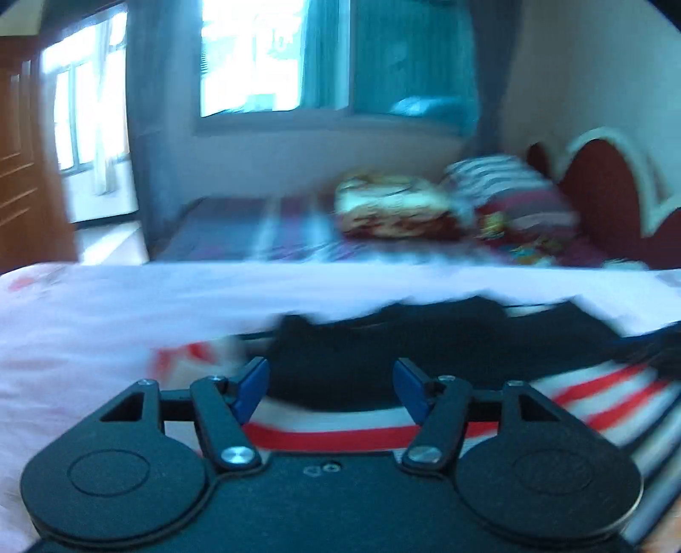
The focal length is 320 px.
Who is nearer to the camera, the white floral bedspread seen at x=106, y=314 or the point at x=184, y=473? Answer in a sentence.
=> The point at x=184, y=473 is nearer the lens.
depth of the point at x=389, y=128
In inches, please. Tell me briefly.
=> Roughly 60.3in from the viewpoint.
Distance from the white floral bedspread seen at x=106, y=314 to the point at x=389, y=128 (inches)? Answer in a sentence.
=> I get 64.7in.
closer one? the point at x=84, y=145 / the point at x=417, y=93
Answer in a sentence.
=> The point at x=417, y=93 is in front.
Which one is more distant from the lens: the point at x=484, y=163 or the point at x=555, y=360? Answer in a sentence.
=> My answer is the point at x=484, y=163.
